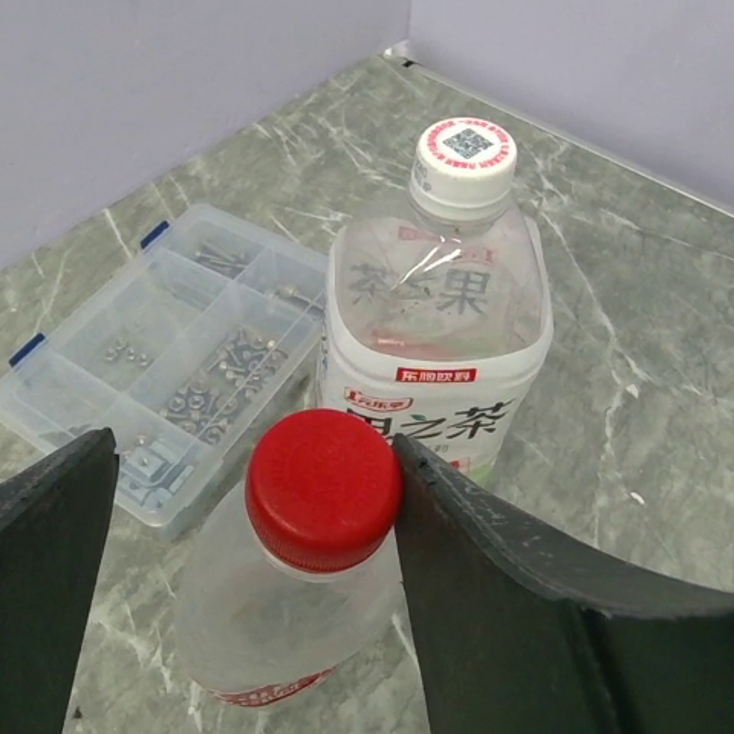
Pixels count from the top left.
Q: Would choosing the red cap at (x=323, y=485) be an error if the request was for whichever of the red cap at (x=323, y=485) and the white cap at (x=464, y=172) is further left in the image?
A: no
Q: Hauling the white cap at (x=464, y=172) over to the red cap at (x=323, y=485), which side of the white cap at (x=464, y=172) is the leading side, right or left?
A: left
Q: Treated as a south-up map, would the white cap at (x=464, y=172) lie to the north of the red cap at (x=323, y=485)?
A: no
